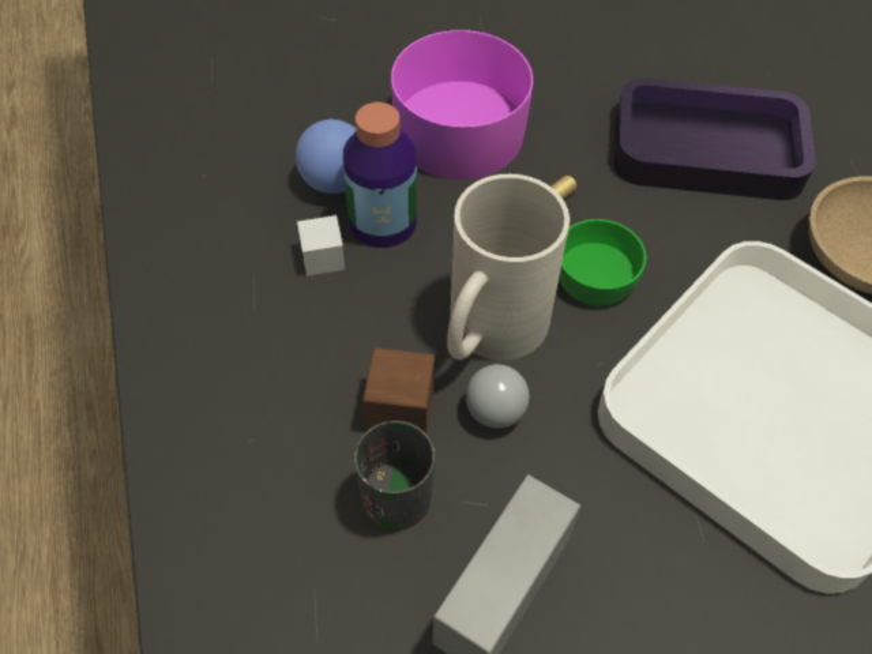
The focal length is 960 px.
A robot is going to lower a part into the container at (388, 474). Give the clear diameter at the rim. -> 1.8 inches
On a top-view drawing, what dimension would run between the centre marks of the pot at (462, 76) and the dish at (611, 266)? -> 7.1 inches
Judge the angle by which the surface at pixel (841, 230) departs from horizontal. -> 31 degrees
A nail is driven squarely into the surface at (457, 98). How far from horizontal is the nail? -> 90 degrees
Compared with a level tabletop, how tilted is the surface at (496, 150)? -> 87 degrees
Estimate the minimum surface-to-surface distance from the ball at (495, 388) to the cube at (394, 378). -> 0.9 inches
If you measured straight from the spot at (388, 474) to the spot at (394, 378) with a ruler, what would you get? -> 2.5 inches
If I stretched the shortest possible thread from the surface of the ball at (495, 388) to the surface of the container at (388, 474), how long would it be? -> 1.9 inches
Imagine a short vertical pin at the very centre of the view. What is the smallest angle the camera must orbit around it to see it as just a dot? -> 34 degrees
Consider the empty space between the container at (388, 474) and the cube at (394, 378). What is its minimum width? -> 0.9 inches
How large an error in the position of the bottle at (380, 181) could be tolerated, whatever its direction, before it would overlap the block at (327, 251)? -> 0.5 inches
